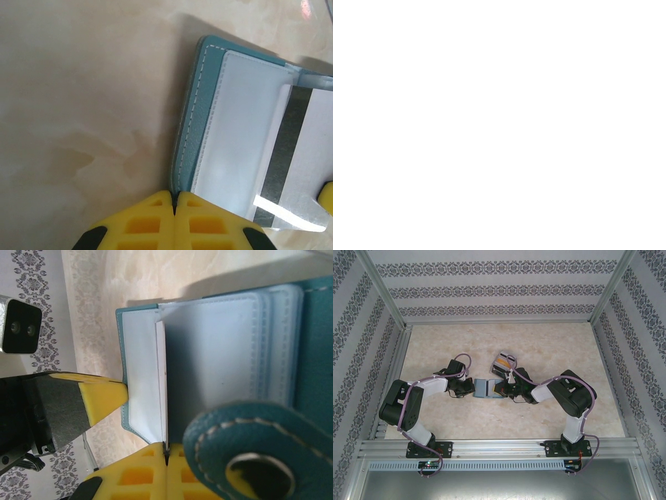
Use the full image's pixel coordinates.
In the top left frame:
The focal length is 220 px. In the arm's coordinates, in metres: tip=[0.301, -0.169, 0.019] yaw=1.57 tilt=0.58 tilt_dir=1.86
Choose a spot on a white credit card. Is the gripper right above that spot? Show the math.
White credit card: pixel (318, 139)
Where the gripper would land: (166, 195)
Error right in the picture ≈ 0.087 m
Error up in the picture ≈ 0.017 m
Picture right, in the arm's axes = (cos(yaw), sin(yaw)) = (cos(1.57), sin(1.57)) = (0.001, 1.000)
Picture up, in the arm's axes = (-sin(yaw), cos(yaw)) = (-1.000, 0.001)
Move = error right · picture right + error up · picture up = 0.087 · (0.001, 1.000) + 0.017 · (-1.000, 0.001) = (-0.017, 0.087) m
Goal = tip + move = (0.301, -0.169) + (-0.017, 0.087) = (0.284, -0.082) m
Distance to move = √((-0.017)² + 0.087²) = 0.089 m
Lined up (within 0.02 m)? 0.089 ≥ 0.02, so no
